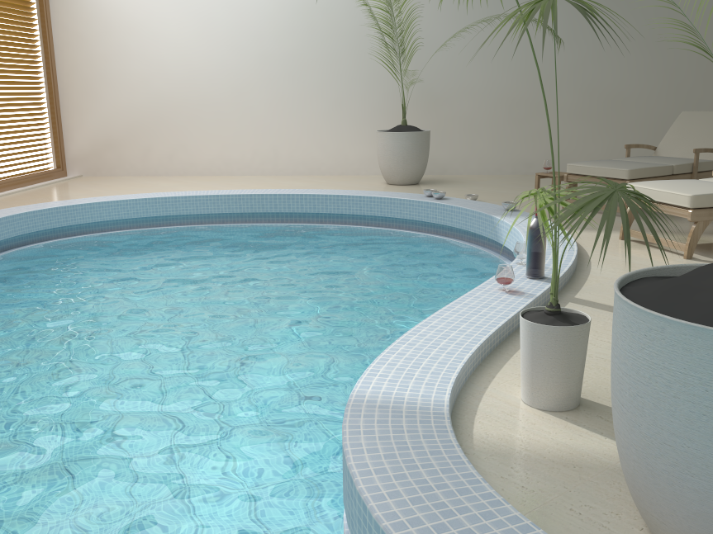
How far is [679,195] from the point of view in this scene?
16.3 feet

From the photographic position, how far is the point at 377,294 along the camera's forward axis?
513cm

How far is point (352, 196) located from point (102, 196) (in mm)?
2971

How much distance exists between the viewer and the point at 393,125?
32.4 feet

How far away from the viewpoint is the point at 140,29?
9.86 m

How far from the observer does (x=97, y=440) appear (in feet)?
9.78

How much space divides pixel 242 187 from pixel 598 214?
4228mm

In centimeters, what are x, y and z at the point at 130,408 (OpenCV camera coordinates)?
(-102, 64, 329)

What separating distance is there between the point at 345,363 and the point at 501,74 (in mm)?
6782

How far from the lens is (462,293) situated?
513cm

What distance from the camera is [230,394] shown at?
3.44 meters

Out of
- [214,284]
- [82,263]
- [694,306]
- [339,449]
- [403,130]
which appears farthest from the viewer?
[403,130]

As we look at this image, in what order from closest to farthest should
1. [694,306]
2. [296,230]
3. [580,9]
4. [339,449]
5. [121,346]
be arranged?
[694,306]
[580,9]
[339,449]
[121,346]
[296,230]

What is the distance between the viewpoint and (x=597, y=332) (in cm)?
349

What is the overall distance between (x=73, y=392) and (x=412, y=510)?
219 cm

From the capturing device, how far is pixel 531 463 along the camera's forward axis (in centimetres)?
227

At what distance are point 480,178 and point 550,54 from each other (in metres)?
1.81

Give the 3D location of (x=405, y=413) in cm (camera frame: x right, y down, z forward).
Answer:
(16, 49, 244)

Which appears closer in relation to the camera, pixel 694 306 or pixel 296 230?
pixel 694 306

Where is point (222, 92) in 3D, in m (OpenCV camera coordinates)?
(-1.83, -2.38, 9.96)

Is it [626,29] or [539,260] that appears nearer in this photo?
[539,260]

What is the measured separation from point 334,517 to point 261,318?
7.51ft

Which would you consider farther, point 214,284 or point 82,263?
point 82,263
